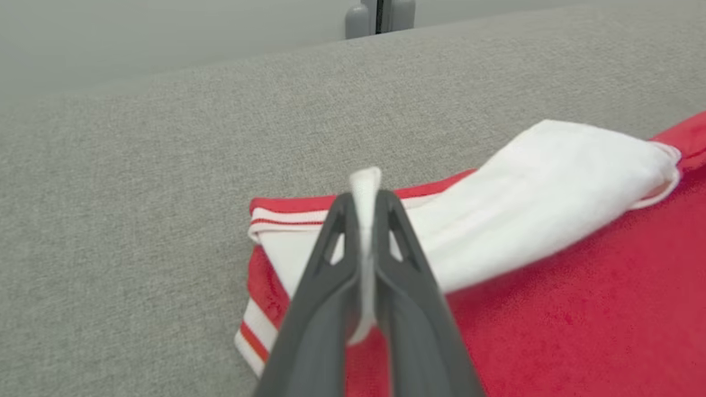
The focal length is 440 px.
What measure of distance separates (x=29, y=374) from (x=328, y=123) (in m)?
0.20

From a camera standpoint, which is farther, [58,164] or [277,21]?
[277,21]

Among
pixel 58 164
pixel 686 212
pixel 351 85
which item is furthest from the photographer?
pixel 351 85

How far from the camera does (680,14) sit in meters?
0.40

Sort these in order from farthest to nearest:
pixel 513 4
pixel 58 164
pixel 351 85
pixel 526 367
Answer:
pixel 513 4 → pixel 351 85 → pixel 58 164 → pixel 526 367

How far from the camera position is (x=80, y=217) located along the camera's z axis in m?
0.23

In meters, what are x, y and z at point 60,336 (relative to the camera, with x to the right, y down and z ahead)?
(-0.121, 0.057, 0.183)

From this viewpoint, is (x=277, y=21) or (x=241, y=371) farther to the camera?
(x=277, y=21)

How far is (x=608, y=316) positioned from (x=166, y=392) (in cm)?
18.1

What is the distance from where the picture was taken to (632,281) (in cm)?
18.7

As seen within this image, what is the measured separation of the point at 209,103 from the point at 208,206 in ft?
0.34

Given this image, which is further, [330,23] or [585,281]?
[330,23]

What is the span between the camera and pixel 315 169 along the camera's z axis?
0.25 metres

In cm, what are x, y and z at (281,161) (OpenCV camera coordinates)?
(-4.1, -2.2, 25.4)

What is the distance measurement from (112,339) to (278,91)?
19.6 centimetres

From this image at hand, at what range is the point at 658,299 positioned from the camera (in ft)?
0.59

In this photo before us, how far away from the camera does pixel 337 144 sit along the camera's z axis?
264 mm

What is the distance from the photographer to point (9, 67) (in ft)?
1.95

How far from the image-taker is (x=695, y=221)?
0.21m

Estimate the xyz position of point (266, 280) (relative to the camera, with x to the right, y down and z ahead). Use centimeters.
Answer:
(-3.7, 3.5, 18.6)

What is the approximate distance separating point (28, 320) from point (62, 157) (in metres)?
0.12

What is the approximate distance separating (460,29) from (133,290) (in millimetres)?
337

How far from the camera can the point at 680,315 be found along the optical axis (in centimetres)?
17.4
